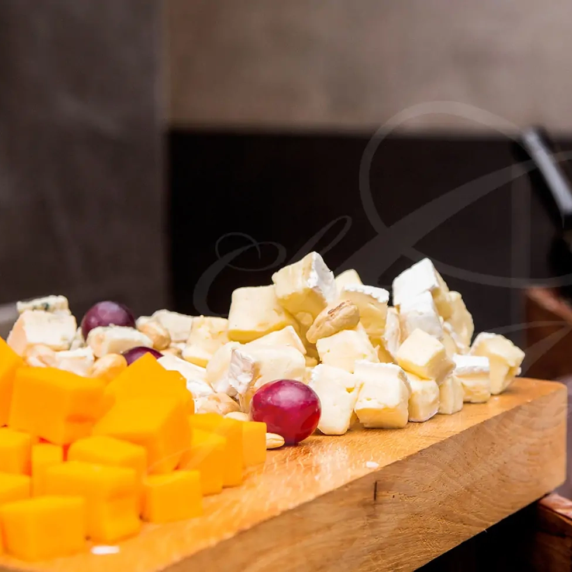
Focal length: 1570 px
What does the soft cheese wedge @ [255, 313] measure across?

Looks like 0.02 m.

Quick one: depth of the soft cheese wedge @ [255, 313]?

Roughly 0.63 m from the viewpoint.

